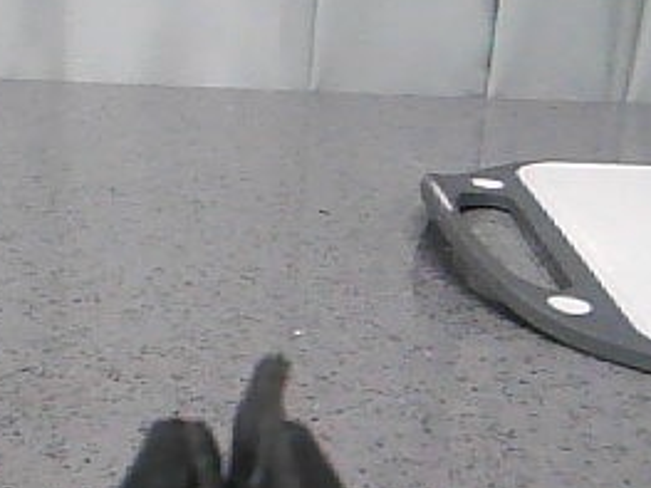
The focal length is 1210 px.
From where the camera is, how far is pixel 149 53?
0.771m

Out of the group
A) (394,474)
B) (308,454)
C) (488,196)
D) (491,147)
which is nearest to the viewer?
(308,454)

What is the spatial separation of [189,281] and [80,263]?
45mm

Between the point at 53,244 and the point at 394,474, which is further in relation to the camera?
the point at 53,244

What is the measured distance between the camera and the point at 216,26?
2.517 feet

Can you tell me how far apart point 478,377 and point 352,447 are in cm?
6.6

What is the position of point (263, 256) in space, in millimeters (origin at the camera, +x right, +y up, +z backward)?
(-25, -5, -490)

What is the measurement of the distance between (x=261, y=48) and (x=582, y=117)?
8.06 inches

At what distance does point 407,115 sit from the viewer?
735 mm

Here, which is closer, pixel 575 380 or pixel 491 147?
pixel 575 380

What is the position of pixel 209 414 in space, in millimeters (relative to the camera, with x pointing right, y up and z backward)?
(-35, -51, -360)

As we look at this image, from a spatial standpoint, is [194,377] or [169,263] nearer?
[194,377]

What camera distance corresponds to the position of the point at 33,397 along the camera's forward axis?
362 mm

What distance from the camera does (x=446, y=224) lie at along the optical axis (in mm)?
490

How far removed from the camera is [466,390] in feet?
1.268

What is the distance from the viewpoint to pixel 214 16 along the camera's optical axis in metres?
0.764

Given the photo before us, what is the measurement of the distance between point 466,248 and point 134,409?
0.536ft

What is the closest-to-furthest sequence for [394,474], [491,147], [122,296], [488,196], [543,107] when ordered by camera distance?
[394,474] < [122,296] < [488,196] < [491,147] < [543,107]

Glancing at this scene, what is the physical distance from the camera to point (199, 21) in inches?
30.12

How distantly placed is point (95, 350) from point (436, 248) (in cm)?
17.2

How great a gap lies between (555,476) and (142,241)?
218mm

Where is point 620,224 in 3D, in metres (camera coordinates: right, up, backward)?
(0.128, 0.009, -0.540)

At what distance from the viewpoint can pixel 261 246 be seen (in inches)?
19.77
